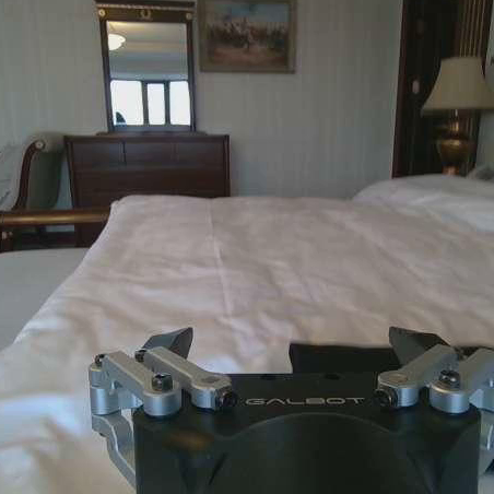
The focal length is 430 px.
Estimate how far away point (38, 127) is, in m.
3.35
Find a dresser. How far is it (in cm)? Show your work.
Location: (112, 166)
Opposite edges: (69, 171), (229, 163)
Size in pixels = √((229 - 69)² + (171 - 163)²) = 160 px
Real size ≈ 113.1 cm
Depth = focal length × real size / size in pixels = 430 × 113.1 / 160 = 304.0 cm
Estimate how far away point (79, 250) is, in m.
1.62
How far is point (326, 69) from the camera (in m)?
3.71
